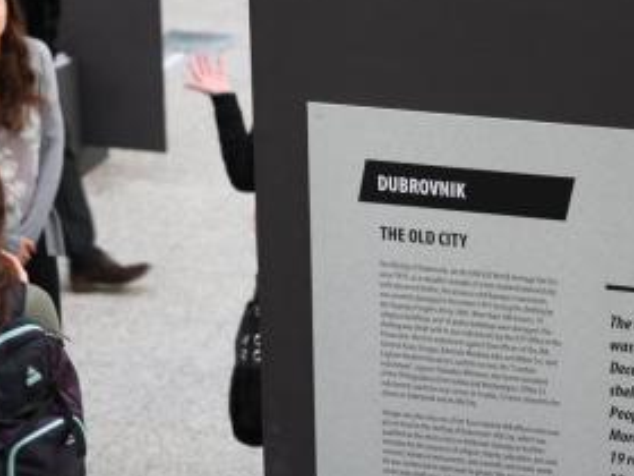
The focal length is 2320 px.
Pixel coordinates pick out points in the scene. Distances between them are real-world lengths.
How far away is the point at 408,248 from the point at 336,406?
1.16 feet

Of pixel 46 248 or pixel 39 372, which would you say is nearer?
pixel 39 372

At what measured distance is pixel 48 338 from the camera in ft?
15.8

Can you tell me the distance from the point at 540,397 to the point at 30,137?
111 inches

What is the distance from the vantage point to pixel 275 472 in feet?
14.2

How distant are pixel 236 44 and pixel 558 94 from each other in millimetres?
7254

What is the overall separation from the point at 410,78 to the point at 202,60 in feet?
6.33

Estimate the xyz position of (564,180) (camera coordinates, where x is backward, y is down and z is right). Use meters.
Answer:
(-3.91, -0.10, 0.42)

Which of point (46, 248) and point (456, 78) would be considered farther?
point (46, 248)

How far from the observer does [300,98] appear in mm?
4077

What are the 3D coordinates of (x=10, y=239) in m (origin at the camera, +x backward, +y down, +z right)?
(-6.45, 0.00, -0.85)

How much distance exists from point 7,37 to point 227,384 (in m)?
1.62

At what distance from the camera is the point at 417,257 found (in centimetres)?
404

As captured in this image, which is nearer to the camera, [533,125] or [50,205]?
[533,125]

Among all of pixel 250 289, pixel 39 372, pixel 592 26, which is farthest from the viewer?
pixel 250 289

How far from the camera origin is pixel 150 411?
24.5 ft

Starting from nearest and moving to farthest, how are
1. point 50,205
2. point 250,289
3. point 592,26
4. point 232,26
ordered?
point 592,26, point 50,205, point 250,289, point 232,26

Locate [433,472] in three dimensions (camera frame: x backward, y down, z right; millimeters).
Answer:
(-4153, 417, 208)

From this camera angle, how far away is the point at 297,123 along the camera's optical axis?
4094 millimetres

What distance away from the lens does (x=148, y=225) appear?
354 inches

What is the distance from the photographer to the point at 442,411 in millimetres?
4105

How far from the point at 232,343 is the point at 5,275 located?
3.15 metres

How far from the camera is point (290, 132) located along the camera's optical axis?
13.5 ft
